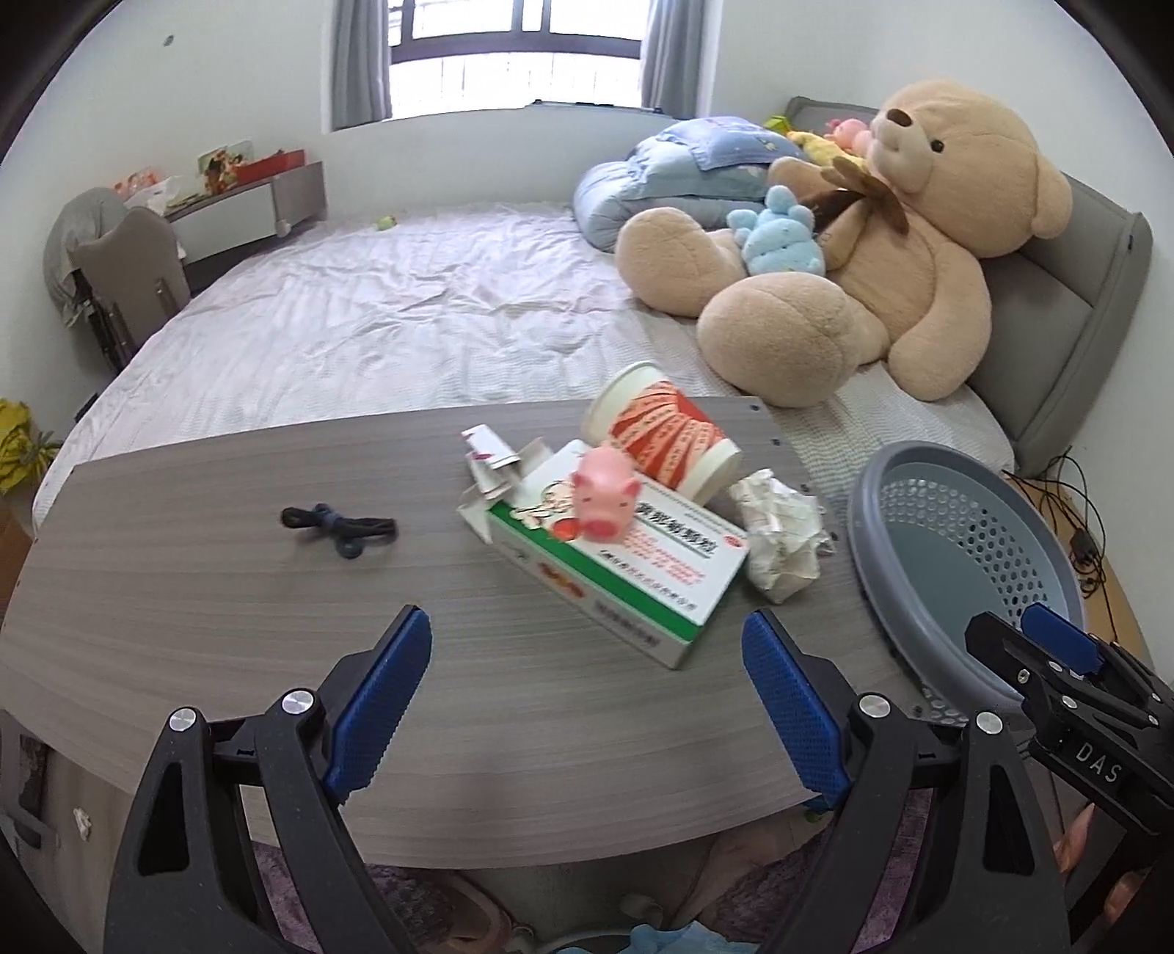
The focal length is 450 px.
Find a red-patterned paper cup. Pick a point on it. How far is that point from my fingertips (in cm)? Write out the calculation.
Where the fingertips would meet: at (587, 609), depth ≈ 13.1 cm
Red-patterned paper cup: at (642, 412), depth ≈ 25.4 cm
Ahead = object depth - fingertip depth = 25.4 - 13.1 = 12.3 cm
Right of the fingertips ≈ 3.1 cm
Down from the fingertips ≈ -8.1 cm
Distance = √(ahead² + right² + down²) = √(12.3² + 3.1² + (-8.1)²) = 15.1 cm
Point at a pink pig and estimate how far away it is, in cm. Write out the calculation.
Position in the image: (605, 481)
Opposite edges: (602, 446), (611, 540)
Size in the image = √((611 - 602)² + (540 - 446)²) = 94 px
Actual size ≈ 4.8 cm
Distance = focal length × actual size / size in the image = 450 × 4.8 / 94 = 23.0 cm
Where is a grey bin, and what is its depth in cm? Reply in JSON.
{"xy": [947, 544], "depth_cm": 35.5}
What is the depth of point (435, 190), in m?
1.335
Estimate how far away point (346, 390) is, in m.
0.518
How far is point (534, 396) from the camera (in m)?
0.528
